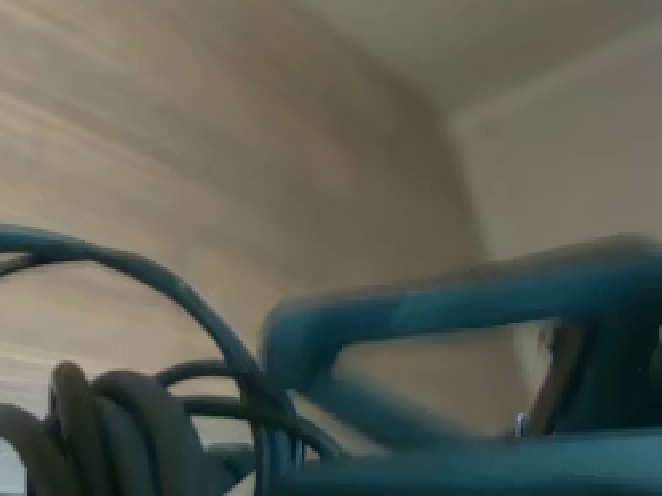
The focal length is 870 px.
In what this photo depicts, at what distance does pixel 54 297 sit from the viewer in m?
0.398

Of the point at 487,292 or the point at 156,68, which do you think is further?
the point at 156,68

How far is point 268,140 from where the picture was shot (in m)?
0.656

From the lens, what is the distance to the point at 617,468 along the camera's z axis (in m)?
0.107

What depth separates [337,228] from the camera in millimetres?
704

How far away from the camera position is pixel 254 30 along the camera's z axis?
70.8 cm

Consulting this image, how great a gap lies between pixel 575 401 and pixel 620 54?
0.894 meters

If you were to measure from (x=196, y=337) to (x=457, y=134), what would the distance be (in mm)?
669

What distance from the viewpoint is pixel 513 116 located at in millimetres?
1059

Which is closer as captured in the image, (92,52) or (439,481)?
(439,481)

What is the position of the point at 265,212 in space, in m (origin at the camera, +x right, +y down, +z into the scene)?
(-0.048, -0.025, 0.609)

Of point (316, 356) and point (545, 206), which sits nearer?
point (316, 356)

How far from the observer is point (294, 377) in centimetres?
16.9

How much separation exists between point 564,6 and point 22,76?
2.097ft

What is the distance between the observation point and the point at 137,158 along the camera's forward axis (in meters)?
0.501

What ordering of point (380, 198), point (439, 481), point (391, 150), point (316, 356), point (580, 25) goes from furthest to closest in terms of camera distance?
point (580, 25)
point (391, 150)
point (380, 198)
point (316, 356)
point (439, 481)

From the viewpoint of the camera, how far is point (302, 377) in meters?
0.169

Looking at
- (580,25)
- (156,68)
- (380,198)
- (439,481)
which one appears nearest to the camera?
(439,481)

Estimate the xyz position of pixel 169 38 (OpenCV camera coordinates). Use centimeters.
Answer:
(-11.1, -14.2, 58.6)

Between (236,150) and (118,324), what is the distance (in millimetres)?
210

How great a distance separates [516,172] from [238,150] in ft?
1.676

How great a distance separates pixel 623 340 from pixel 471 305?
0.032 meters

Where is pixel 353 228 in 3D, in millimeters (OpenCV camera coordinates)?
(15, -16, 730)
